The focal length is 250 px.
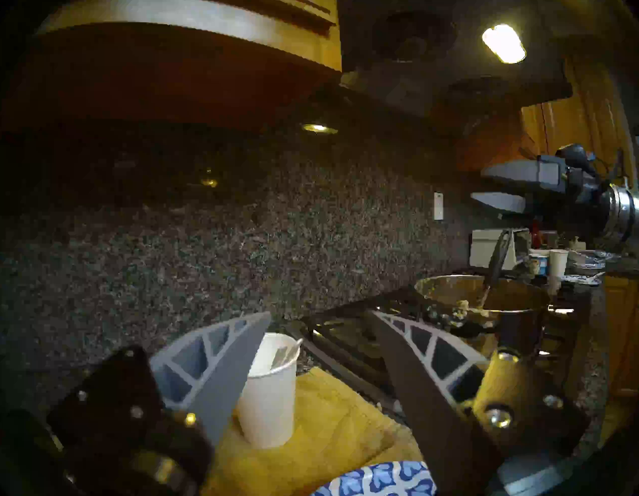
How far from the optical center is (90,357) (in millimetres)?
369

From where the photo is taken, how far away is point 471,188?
46.21 inches

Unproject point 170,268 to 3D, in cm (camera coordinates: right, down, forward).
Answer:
(-29.1, 4.0, 45.4)

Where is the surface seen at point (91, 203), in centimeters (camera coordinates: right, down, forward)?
(-40.4, -8.0, 36.6)

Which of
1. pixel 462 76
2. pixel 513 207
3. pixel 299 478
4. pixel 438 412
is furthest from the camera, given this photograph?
pixel 462 76

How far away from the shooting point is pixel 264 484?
19.5 centimetres

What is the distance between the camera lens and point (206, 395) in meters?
0.066

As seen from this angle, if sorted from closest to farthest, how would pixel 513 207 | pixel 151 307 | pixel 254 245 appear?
1. pixel 513 207
2. pixel 151 307
3. pixel 254 245

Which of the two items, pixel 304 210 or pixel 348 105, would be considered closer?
pixel 304 210

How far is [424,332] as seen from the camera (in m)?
0.090

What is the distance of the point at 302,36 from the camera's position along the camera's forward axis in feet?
0.916

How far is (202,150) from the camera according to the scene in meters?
0.472

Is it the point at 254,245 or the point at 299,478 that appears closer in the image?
the point at 299,478

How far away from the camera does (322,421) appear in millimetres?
282

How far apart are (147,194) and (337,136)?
0.493 m

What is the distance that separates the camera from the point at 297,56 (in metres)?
0.281

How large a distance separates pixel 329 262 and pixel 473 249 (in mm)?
890

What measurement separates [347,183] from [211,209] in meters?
0.383

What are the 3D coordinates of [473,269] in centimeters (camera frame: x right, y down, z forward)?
(75.5, 10.3, 113.6)

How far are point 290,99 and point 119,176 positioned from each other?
0.337m

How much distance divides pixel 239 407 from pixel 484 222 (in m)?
1.508

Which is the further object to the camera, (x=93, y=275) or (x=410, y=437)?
(x=93, y=275)

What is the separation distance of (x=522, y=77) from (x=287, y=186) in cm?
78.1
